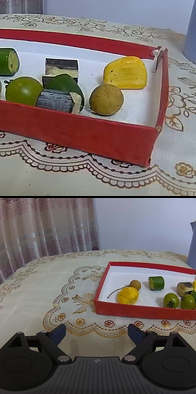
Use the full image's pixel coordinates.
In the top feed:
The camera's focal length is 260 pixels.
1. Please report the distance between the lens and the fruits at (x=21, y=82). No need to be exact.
about 221 millimeters
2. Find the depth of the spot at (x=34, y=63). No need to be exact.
about 336 millimeters
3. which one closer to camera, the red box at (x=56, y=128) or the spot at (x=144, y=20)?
the red box at (x=56, y=128)
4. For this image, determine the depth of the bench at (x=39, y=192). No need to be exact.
about 158 millimeters
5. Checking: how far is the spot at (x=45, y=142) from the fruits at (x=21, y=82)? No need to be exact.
about 58 millimeters
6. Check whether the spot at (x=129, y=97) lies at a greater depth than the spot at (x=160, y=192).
yes
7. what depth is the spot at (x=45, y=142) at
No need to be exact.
about 203 millimeters
